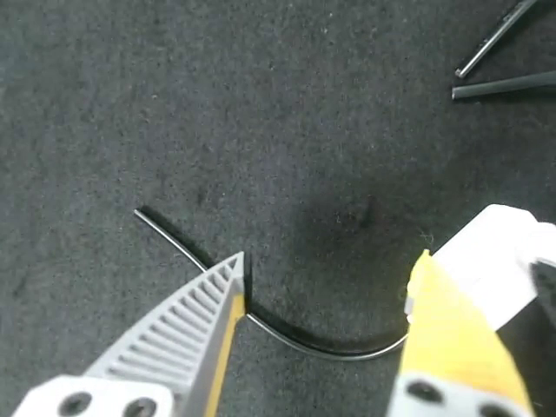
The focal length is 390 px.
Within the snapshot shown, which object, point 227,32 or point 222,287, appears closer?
point 222,287

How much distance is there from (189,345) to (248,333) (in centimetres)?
7.5

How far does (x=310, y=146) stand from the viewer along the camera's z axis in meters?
0.156

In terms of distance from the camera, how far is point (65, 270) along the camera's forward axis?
161 mm

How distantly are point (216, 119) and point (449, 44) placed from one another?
9.4cm

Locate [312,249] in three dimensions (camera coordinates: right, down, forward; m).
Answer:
(0.017, 0.018, 0.157)

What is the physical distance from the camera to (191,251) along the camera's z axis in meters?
0.159

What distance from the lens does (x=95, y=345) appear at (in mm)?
162

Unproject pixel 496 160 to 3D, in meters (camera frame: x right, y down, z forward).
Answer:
(0.088, -0.017, 0.154)

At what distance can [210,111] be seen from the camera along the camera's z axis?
15.7 cm

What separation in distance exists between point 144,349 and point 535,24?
177mm

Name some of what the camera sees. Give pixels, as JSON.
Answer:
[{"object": "wire", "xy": [300, 337]}]

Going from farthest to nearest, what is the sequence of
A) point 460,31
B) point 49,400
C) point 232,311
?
point 460,31 → point 232,311 → point 49,400

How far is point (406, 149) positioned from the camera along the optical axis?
0.155 metres

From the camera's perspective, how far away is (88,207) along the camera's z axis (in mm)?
160

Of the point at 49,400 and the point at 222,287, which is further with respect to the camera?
the point at 222,287

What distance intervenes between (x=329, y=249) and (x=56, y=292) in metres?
0.112

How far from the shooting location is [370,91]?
6.08 inches
